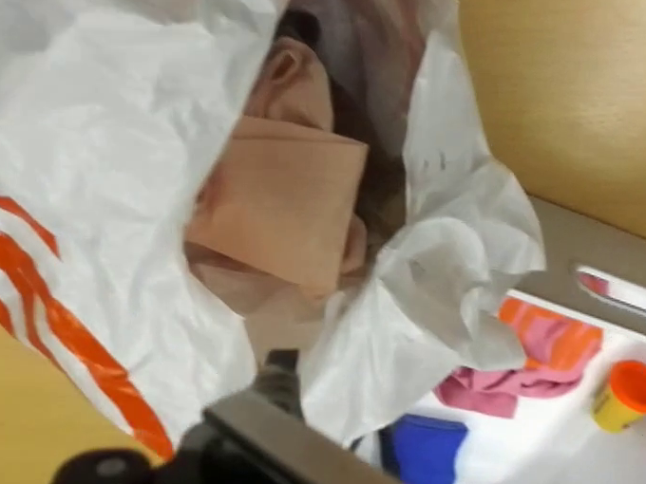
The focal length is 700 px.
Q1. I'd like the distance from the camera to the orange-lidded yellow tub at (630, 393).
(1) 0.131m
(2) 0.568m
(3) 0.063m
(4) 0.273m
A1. (2) 0.568m

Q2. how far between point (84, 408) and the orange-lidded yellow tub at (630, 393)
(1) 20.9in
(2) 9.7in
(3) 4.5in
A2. (1) 20.9in

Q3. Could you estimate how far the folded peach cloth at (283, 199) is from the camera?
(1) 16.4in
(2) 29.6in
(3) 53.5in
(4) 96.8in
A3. (1) 16.4in

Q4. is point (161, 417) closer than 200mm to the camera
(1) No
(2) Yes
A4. (1) No

